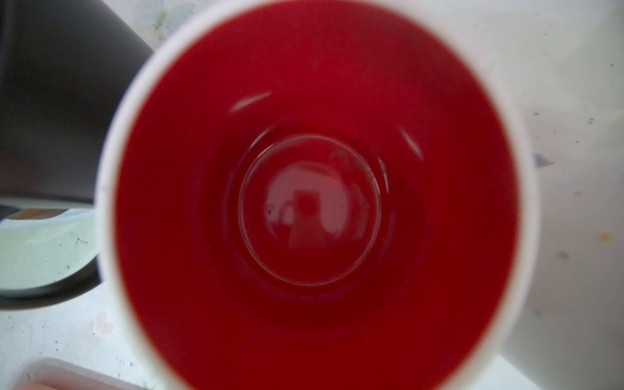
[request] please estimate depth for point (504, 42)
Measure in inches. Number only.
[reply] 5.6
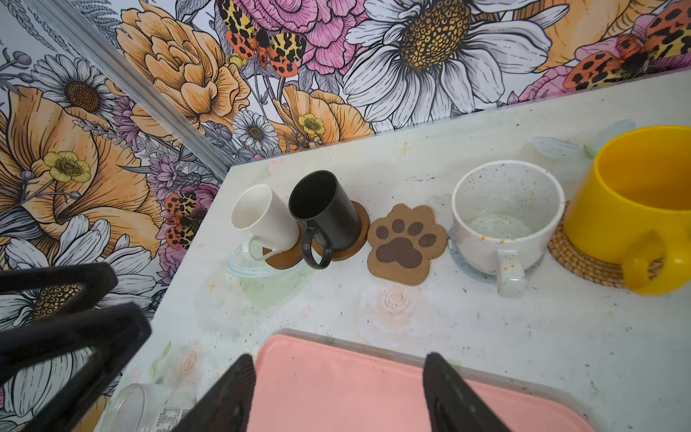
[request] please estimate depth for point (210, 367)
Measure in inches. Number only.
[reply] 16.0
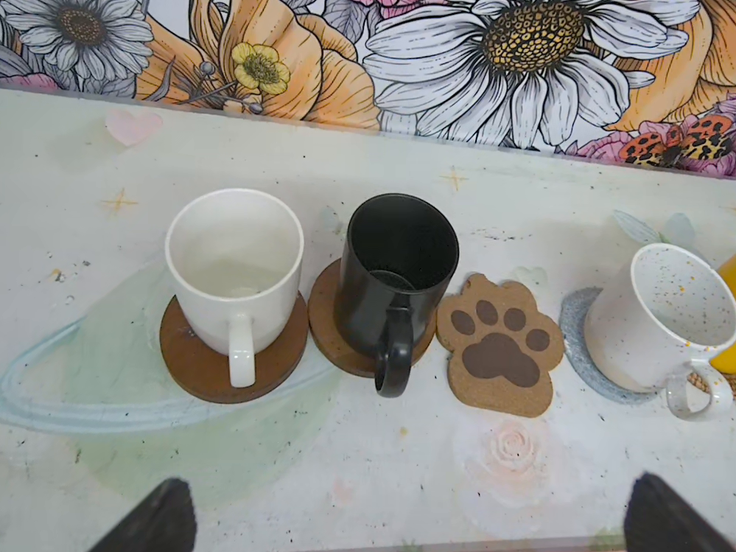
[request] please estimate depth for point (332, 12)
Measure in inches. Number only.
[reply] 18.6
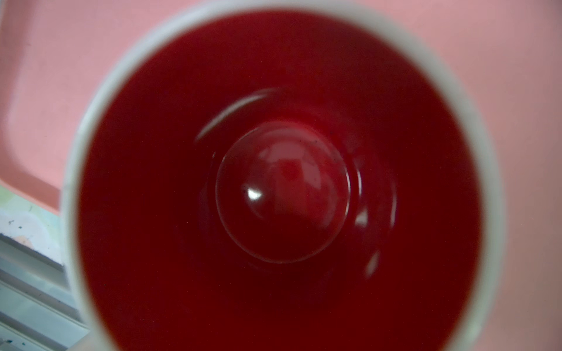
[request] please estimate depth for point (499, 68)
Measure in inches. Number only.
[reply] 4.0
